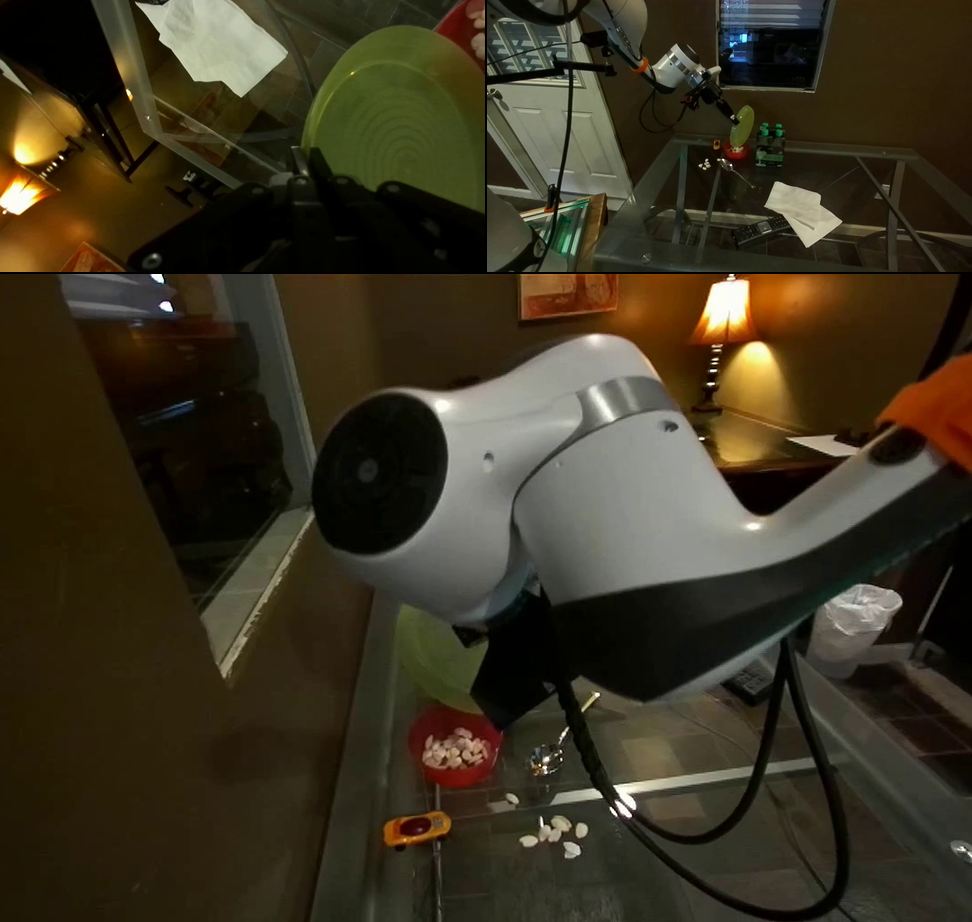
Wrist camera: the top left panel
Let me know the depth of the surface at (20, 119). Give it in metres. Its depth is about 2.097 metres.
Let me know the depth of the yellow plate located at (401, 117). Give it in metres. Its depth is about 0.197 metres.
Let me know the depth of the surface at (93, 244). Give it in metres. Its depth is about 2.539 metres.
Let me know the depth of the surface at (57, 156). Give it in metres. Its depth is about 2.700 metres.
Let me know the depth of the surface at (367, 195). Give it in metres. Its depth is about 0.118 metres.
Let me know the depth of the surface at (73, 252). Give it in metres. Its depth is about 2.511 metres.
